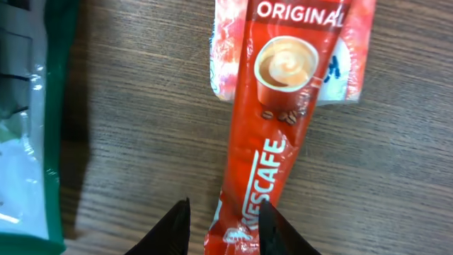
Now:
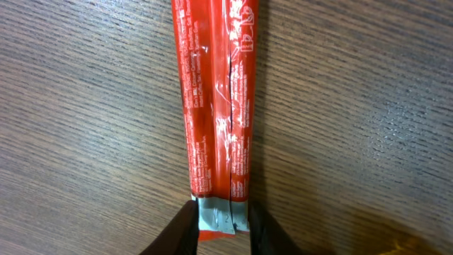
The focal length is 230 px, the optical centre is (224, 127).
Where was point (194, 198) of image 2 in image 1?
on the gripper
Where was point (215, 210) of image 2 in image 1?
out of view
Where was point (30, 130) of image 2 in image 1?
out of view
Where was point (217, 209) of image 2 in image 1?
out of view
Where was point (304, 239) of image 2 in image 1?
out of view
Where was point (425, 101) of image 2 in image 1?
out of view
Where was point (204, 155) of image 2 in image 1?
out of view
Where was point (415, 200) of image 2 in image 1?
out of view
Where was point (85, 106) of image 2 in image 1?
out of view
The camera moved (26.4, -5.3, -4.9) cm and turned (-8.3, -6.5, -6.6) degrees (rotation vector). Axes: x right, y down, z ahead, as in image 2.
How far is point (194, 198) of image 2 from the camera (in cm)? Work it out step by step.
Same point in image 1: it moves with the camera, so can't triangulate
Depth ≈ 9.6 cm
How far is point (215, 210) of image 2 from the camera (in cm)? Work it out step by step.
Same point in image 1: out of view, so can't triangulate
Depth ≈ 9.7 cm
